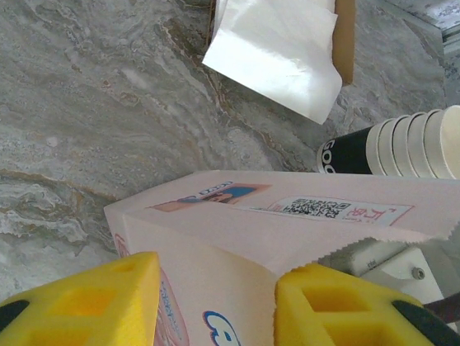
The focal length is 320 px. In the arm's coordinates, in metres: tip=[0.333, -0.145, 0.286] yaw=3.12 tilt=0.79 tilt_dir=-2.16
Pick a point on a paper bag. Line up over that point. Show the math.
Paper bag: pixel (227, 232)
Spot straight below the gripper: (83, 228)
Offset right in the picture ≈ 0.016 m
Offset up in the picture ≈ 0.009 m
Picture right, in the arm's axes = (cos(yaw), sin(yaw)) = (cos(3.12), sin(3.12)) = (-1.000, 0.022)
Picture up, in the arm's axes = (-sin(yaw), cos(yaw)) = (-0.022, -1.000)
Move = offset right · picture right + offset up · picture up = 0.016 · (-1.000, 0.022) + 0.009 · (-0.022, -1.000) = (-0.016, -0.009) m
Goal = tip + move = (0.333, -0.145) + (-0.016, -0.009) = (0.317, -0.154) m
Distance to move = √((-0.016)² + (-0.009)²) = 0.018 m
Lined up before moving (within 0.02 m)? 0.018 < 0.02, so yes
